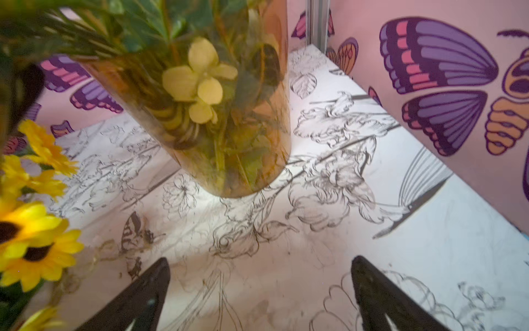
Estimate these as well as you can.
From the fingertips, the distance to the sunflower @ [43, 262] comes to 123 mm.
